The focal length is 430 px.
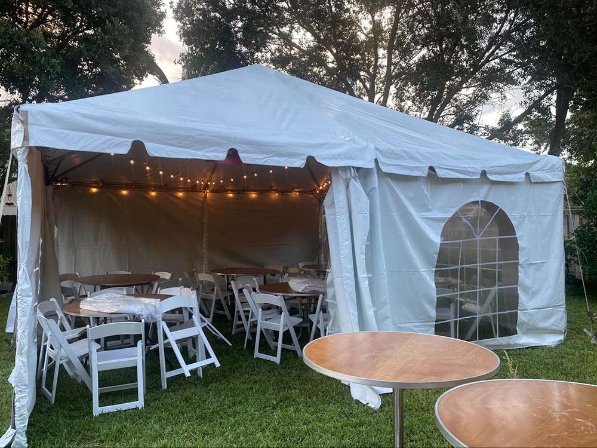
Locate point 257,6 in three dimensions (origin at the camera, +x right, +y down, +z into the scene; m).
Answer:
(-1.17, -6.11, 12.09)

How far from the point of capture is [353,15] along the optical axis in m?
12.4

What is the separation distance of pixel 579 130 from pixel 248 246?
9.93 meters

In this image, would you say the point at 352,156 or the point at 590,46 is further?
the point at 590,46

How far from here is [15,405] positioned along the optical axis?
3.03m

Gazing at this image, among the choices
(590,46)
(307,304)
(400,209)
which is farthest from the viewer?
(590,46)

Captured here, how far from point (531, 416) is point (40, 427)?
132 inches

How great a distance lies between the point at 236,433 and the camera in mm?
3207

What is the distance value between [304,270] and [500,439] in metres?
7.04

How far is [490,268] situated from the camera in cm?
539

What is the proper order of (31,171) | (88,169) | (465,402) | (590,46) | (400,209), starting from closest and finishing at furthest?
(465,402)
(31,171)
(400,209)
(88,169)
(590,46)

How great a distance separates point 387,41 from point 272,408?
37.7ft

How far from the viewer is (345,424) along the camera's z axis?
3.36 metres

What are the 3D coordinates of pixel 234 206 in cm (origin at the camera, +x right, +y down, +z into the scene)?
(-146, -40, 977)

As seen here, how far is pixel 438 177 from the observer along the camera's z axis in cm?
493

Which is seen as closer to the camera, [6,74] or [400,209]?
[400,209]

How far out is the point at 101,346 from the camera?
16.0 ft

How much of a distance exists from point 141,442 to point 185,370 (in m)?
0.92

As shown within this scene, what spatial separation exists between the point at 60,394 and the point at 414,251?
3773 millimetres

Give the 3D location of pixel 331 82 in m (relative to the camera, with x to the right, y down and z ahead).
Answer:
(0.98, -4.21, 12.77)

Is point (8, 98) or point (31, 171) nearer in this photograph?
point (31, 171)

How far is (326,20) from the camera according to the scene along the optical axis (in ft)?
40.3

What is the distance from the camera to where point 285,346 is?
4914mm
